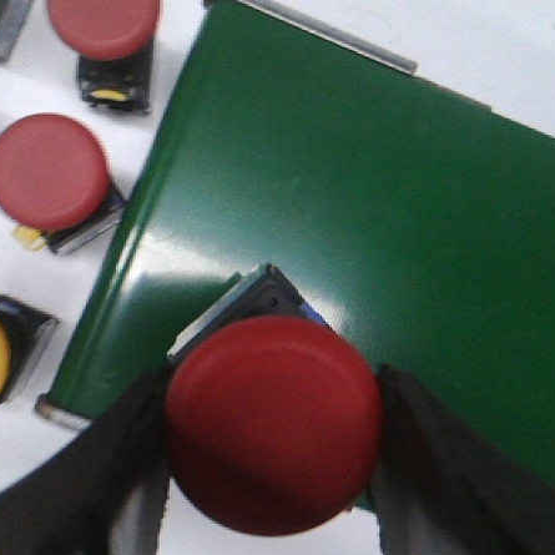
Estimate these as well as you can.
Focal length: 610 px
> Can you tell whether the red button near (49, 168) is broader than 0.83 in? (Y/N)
Y.
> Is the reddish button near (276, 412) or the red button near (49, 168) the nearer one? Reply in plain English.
Checking the reddish button near (276, 412) against the red button near (49, 168), the one with less depth is the reddish button.
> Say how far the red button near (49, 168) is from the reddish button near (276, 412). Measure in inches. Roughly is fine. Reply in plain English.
The direct distance between the red button near (49, 168) and the reddish button near (276, 412) works out to 5 in.
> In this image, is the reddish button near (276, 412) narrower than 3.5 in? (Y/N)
Y.
